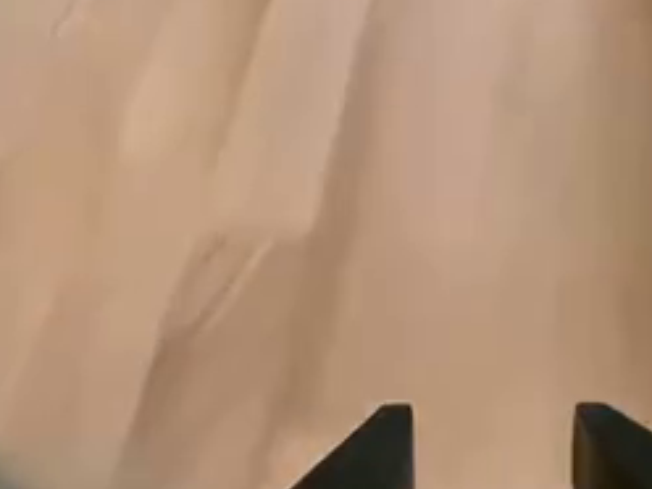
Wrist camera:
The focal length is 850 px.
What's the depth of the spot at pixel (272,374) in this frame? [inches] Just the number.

12.1

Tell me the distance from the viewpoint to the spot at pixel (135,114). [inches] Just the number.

15.0

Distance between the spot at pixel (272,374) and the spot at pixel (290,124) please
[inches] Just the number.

4.6

